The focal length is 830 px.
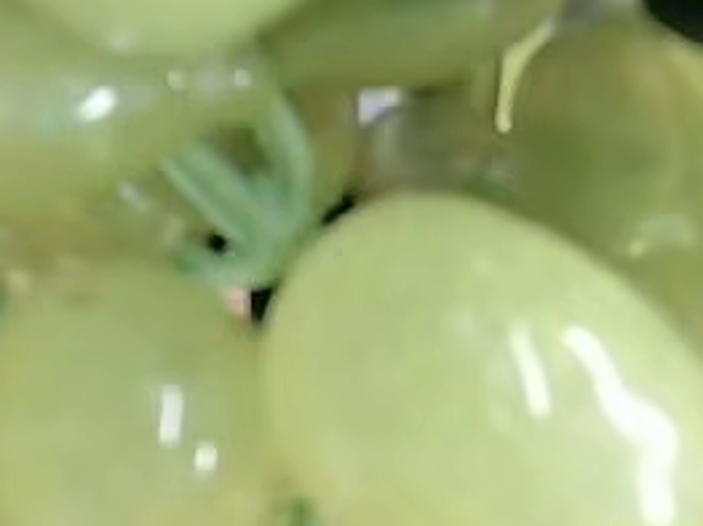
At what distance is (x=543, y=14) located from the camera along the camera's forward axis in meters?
0.083

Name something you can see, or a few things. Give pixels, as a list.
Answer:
- grapes (439,399)

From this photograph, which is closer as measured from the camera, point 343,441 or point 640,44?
point 343,441

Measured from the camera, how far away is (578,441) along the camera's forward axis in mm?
63

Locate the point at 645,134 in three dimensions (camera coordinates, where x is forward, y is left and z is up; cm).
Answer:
(9.5, -3.3, 1.4)

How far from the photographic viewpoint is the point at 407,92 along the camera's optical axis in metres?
0.101

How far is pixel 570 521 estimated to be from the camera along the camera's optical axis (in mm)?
62

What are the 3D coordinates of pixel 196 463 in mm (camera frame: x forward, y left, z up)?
(74, 14, -18)

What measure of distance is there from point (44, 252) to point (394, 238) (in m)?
0.038

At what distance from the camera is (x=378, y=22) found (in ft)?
0.265

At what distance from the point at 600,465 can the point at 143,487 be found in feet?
0.132

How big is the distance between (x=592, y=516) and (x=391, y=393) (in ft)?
0.062

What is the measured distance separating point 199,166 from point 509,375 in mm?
41

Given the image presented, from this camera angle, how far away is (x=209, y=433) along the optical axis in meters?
0.075

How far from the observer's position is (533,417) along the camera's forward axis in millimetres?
63

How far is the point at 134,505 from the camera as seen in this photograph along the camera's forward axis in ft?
0.243
